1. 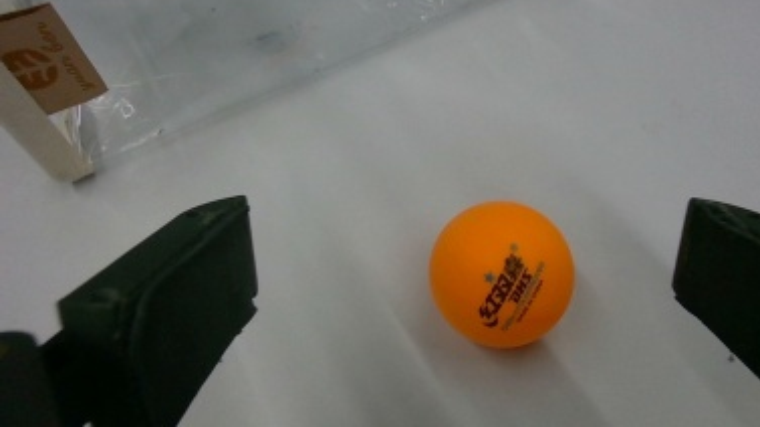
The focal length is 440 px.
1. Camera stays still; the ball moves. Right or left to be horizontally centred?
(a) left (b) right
(a)
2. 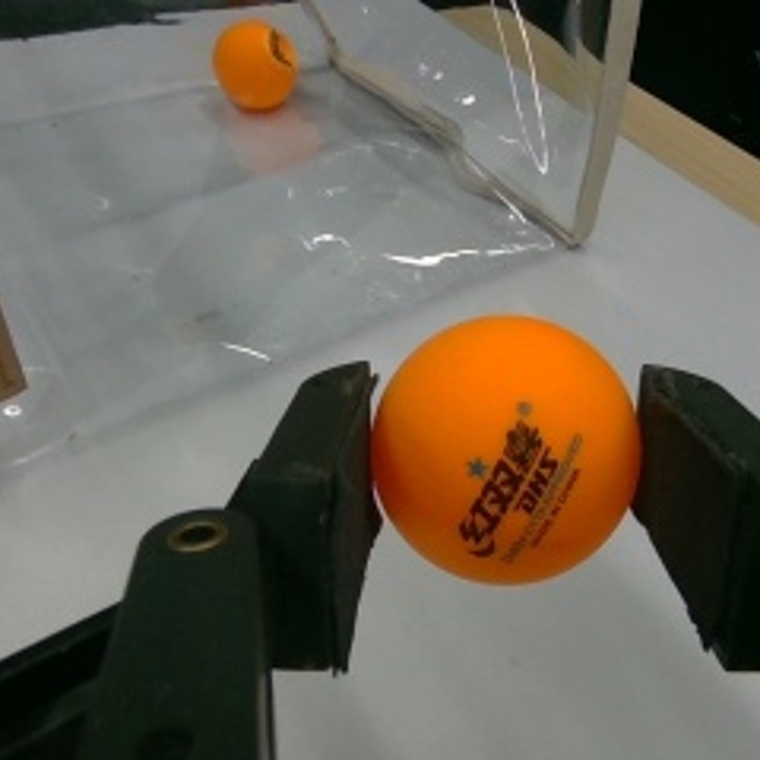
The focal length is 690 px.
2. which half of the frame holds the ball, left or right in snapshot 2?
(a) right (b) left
(a)
